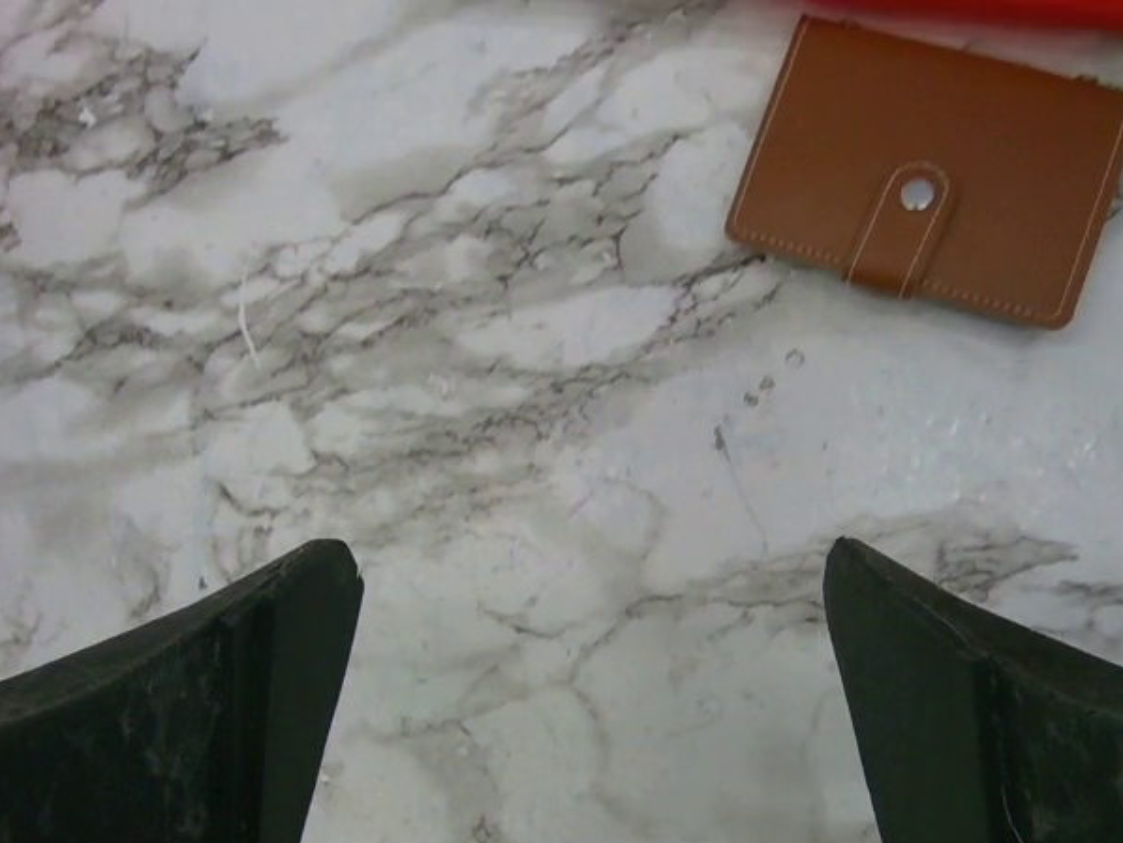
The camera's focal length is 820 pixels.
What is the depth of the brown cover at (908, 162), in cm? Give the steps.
Physical span ≈ 10.3 cm
Edge pixels: (765, 120), (1104, 220)
Apparent span = √((1104 − 765)² + (220 − 120)²) = 353 px
Depth = focal length × physical span / apparent span = 820 × 10.3 / 353 = 23.9 cm
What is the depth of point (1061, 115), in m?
0.238
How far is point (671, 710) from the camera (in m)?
0.258
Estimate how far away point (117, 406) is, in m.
0.309
